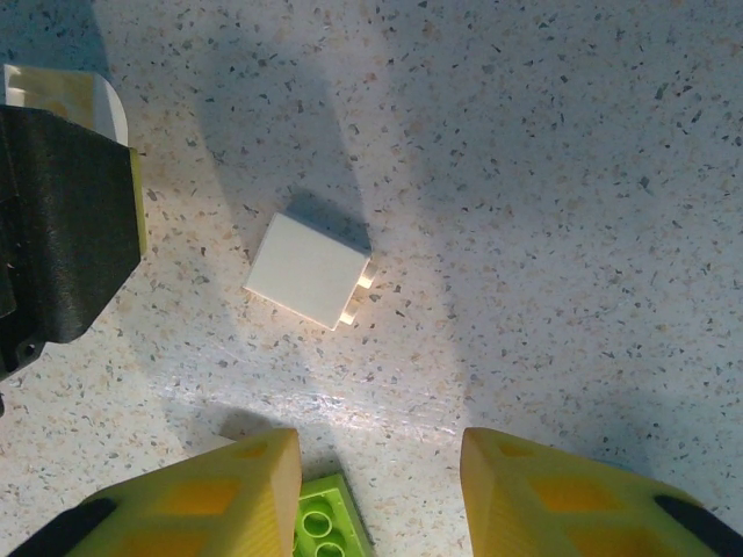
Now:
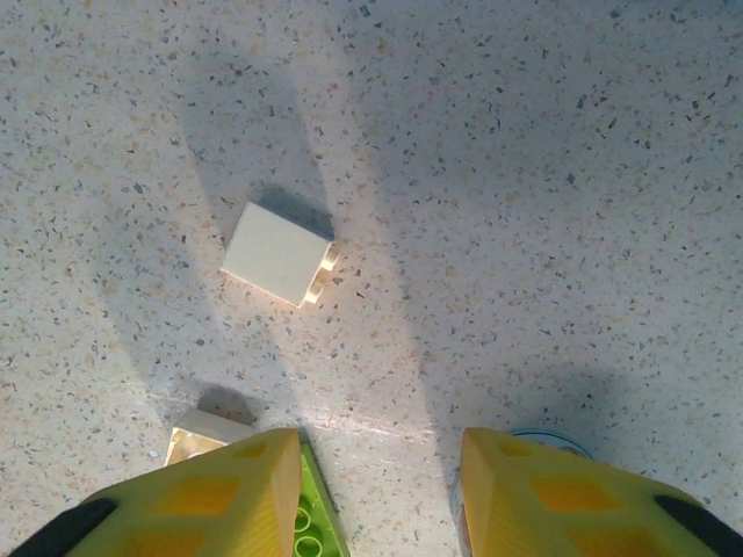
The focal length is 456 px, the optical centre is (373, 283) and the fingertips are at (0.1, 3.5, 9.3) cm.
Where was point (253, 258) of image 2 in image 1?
[281, 273]
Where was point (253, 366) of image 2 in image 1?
[281, 389]
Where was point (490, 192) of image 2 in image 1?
[550, 197]
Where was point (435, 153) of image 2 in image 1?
[488, 154]
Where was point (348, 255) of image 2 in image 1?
[387, 270]
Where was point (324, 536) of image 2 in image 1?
out of view
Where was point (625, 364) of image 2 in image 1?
[698, 391]
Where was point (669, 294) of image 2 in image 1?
out of view
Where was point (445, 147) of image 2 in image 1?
[499, 147]
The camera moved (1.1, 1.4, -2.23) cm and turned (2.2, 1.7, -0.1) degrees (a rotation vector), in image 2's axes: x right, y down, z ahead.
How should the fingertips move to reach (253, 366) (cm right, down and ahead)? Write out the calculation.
Same point in image 1: (281, 389)
Lens distortion: small
Without the rotation = (281, 389) rotated by (-2.2, -1.7, 0.1) degrees = (266, 408)
Disparity in y = 408 - 366 = 42 px
Pixels from centre = 408 - 283 = 125 px
Depth = (focal length · move down - pixels from centre · move ahead) / disparity = (456 · 1.4 - 125 · (-2.23)) / 42 = (638.4 - (-278.75)) / 42 = 917.15 / 42 = 21.8 cm
Right of the camera = (x - centre x) · depth / focal length = (253 - 373) · 21.8 / 456 = -5.7 cm
Down from the camera = (y - centre y) · depth / focal length = (366 - 283) · 21.8 / 456 = 4.0 cm
From the fingertips = (right, down, depth) - fingertips = (-5.7, 4.0, 21.8) - (0.1, 3.5, 9.3) = (-5.8, 0.5, 12.5) cm
Is that point where the fingertips would close? no
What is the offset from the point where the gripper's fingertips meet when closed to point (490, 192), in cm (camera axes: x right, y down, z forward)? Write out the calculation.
Same point in image 1: (550, 197)
Lens distortion: small
Without the rotation = (550, 197) rotated by (-2.2, -1.7, 0.1) degrees = (534, 216)
Disparity in x = 534 - 490 = 44 px
Pixels from centre = 534 - 373 = 161 px
Depth = (focal length · move right - pixels from centre · move ahead) / disparity = (456 · 1.1 - 161 · (-2.23)) / 44 = (501.6 - (-359.03)) / 44 = 860.63 / 44 = 19.6 cm
Right of the camera = (x - centre x) · depth / focal length = (490 - 373) · 19.6 / 456 = 5.0 cm
Down from the camera = (y - centre y) · depth / focal length = (192 - 283) · 19.6 / 456 = -3.9 cm
From the fingertips = (right, down, depth) - fingertips = (5.0, -3.9, 19.6) - (0.1, 3.5, 9.3) = (4.9, -7.4, 10.3) cm
Is that point where the fingertips would close? no
